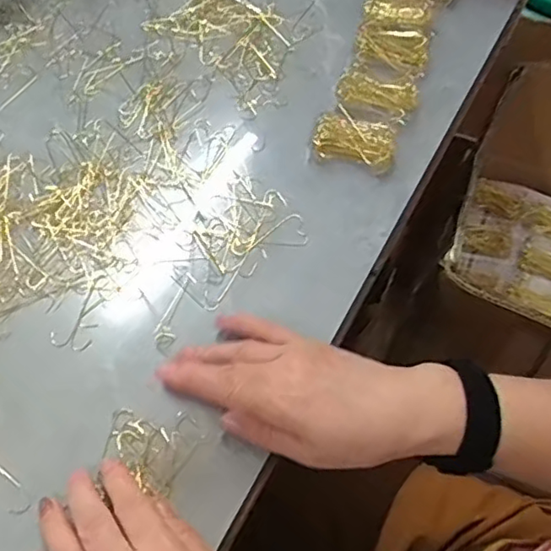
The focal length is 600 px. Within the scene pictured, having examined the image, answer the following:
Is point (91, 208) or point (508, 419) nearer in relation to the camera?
point (508, 419)

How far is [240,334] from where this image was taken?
0.413m

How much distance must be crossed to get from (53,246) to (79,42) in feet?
0.860

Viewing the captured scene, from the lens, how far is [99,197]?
1.600 feet

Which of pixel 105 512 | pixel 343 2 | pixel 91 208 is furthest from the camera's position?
pixel 343 2

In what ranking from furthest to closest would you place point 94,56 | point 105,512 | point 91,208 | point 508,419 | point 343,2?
1. point 343,2
2. point 94,56
3. point 91,208
4. point 508,419
5. point 105,512

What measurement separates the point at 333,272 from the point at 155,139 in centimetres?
20.3

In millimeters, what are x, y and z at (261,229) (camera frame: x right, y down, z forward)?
(-12, -37, 477)

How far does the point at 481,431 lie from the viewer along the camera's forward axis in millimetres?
370

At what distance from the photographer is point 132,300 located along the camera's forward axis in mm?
438

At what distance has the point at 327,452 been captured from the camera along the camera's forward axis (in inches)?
14.07

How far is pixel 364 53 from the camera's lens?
1.921 feet

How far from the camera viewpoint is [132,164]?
508 millimetres

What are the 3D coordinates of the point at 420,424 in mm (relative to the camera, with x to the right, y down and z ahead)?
(85, 86, 358)

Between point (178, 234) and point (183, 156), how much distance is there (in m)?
0.085

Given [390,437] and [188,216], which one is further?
[188,216]

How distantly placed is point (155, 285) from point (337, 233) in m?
0.151

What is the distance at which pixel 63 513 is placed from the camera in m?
0.345

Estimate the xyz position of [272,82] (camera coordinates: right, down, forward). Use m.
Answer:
(-0.004, -0.190, 0.576)

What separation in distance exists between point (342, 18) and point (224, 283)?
36.6cm

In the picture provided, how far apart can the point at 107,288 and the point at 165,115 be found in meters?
0.189

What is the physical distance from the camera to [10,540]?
35.5 cm

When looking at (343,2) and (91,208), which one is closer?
(91,208)
